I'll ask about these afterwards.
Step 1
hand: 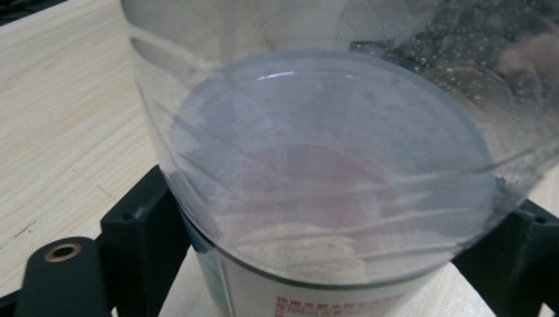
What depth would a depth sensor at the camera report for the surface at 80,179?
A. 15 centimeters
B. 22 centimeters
B
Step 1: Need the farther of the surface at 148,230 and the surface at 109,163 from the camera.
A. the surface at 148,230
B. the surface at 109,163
B
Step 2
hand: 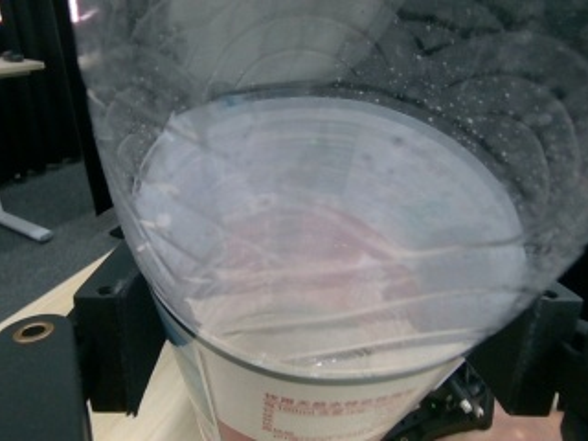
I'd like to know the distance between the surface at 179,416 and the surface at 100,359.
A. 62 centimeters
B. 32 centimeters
B
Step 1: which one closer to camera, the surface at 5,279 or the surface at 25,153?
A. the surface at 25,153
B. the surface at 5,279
B
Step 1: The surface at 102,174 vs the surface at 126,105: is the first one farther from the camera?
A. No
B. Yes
A
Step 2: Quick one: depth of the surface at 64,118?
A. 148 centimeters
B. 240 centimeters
B
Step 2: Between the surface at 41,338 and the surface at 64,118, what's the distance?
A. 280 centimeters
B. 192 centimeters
A
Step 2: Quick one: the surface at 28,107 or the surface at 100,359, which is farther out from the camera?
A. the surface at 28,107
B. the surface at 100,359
A
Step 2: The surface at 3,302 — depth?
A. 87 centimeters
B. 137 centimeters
B
